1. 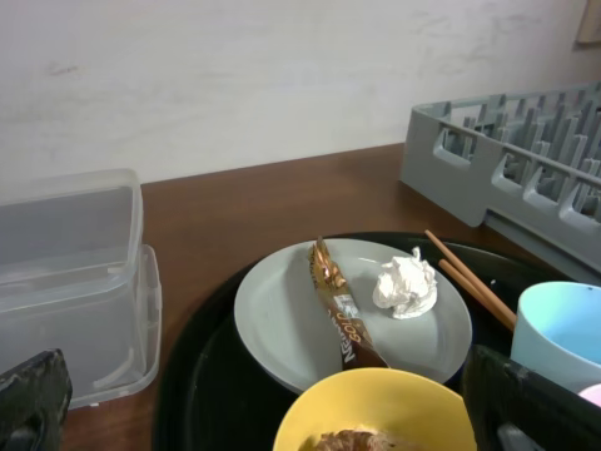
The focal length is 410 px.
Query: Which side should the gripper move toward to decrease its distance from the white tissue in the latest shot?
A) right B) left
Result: A
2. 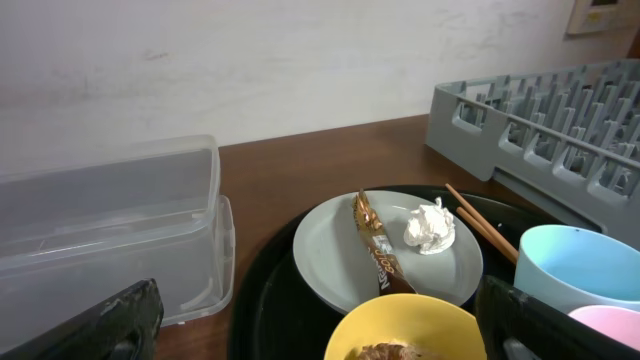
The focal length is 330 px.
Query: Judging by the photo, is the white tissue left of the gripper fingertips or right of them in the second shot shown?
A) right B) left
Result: A
